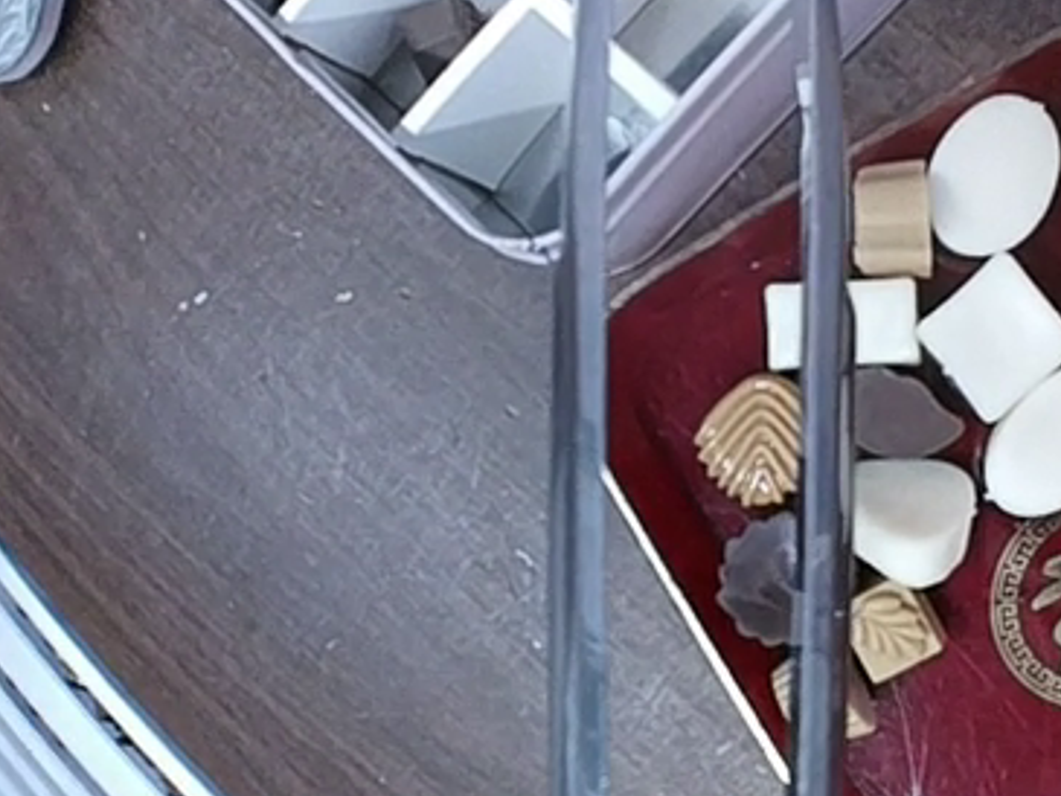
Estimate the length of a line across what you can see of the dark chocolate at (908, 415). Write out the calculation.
Real span: about 1.8 cm
Edges: (908, 376), (908, 457)
Span in the image = 457 - 376 = 81 px
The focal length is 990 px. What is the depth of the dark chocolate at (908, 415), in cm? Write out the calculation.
Distance from the camera = focal length * real span / span in the image = 990 * 1.8 / 81 = 22.0 cm
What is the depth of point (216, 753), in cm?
28.1
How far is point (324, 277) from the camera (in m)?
0.255
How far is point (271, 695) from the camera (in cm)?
27.4
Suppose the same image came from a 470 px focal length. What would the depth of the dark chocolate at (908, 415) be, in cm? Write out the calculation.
Distance from the camera = focal length * real span / span in the image = 470 * 1.8 / 81 = 10.4 cm
